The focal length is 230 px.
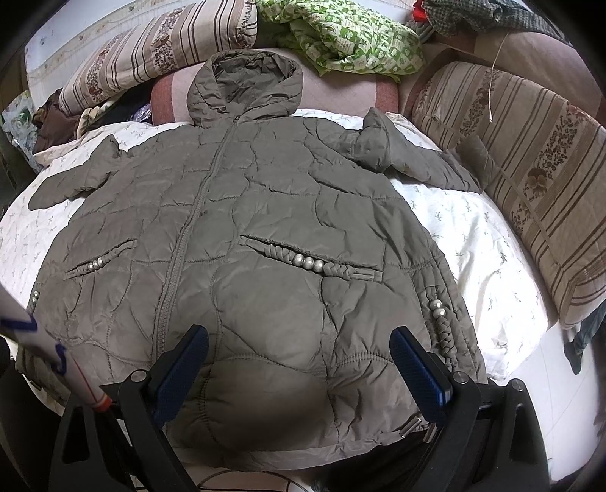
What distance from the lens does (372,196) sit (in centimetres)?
27.3

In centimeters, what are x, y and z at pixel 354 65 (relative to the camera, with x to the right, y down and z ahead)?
(14.4, -51.7, 43.8)

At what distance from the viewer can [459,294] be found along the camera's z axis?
0.182 meters

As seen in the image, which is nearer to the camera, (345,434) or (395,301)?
(345,434)

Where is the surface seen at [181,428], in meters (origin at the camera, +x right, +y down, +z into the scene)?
(-0.084, 0.119, 0.118)

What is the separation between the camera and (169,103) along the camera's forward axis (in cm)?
50.2

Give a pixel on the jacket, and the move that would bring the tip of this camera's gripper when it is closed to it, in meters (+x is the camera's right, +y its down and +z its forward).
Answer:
(265,235), offset (-0.034, -0.062, 0.095)

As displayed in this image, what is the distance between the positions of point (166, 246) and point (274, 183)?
6.04 inches

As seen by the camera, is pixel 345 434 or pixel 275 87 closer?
pixel 345 434

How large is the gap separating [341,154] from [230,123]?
0.265 metres

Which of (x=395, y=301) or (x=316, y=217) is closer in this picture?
(x=395, y=301)

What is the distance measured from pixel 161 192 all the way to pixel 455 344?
387mm

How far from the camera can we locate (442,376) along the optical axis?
0.066 metres

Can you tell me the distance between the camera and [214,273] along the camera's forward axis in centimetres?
19.8

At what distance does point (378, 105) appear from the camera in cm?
58.5

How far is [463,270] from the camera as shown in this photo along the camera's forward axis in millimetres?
241

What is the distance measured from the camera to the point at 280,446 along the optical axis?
0.415 ft

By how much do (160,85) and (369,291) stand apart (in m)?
0.810
